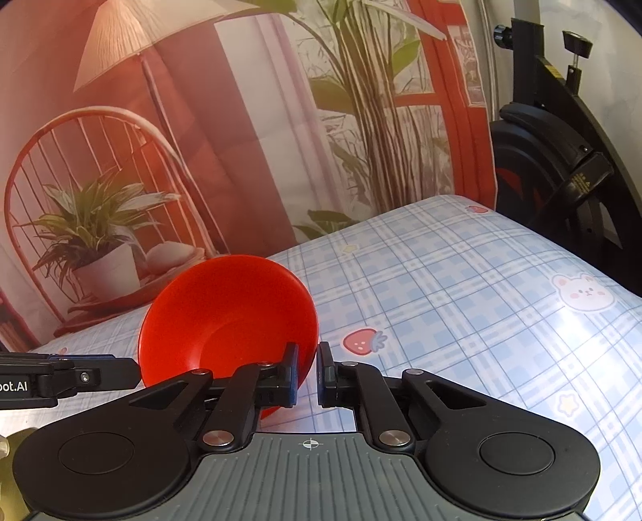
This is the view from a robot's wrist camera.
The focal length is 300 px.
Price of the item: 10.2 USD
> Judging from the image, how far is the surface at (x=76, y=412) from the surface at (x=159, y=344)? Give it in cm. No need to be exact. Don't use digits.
twenty-one centimetres
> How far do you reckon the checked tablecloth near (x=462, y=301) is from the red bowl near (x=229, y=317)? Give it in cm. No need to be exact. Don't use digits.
seventeen centimetres
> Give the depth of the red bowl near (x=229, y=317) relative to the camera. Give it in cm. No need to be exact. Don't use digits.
twenty centimetres
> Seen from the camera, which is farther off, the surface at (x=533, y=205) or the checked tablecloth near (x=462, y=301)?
the surface at (x=533, y=205)
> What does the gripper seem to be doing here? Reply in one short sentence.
It seems to be handling a red bowl by its rim.
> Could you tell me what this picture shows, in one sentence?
A black gripper is at the edge of a red bowl on a blue and white checked cloth, with a printed backdrop of plants, a chair and a lamp behind it.
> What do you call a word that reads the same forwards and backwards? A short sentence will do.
Such a word is called a palindrome.
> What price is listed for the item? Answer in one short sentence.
The listed price is 10.2 USD.
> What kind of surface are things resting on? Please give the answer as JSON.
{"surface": "table covered with a blue and white checked cloth"}
